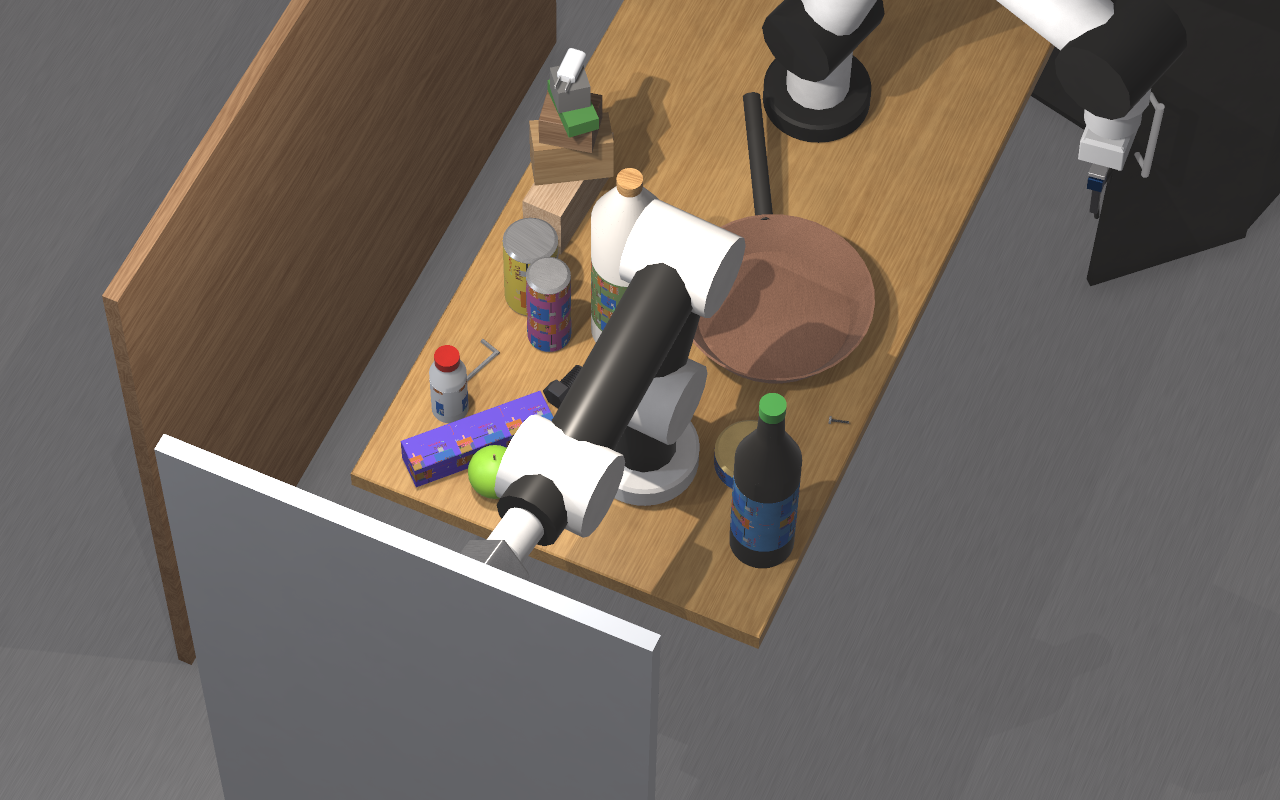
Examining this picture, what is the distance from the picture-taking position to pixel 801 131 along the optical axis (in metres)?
4.445

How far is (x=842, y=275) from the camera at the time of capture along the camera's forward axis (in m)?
4.343

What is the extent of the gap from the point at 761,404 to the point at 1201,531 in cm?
126.7

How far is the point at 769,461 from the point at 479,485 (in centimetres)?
38.1

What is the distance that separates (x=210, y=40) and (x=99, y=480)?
783 mm

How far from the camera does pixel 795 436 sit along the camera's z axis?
4.237 metres

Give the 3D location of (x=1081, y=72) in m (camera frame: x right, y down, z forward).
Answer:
(0.495, -0.367, 3.994)

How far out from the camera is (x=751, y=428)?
13.784 feet

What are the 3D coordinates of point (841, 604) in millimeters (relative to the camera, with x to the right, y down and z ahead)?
(278, 282, 4910)

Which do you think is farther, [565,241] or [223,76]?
[223,76]

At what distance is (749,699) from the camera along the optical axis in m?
4.831

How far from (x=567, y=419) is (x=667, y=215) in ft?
0.875

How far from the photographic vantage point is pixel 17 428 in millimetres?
5043

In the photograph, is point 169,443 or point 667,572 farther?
point 667,572

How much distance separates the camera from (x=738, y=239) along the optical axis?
395.4 cm

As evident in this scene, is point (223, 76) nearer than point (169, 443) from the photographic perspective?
No

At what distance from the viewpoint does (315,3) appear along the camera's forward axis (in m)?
4.344
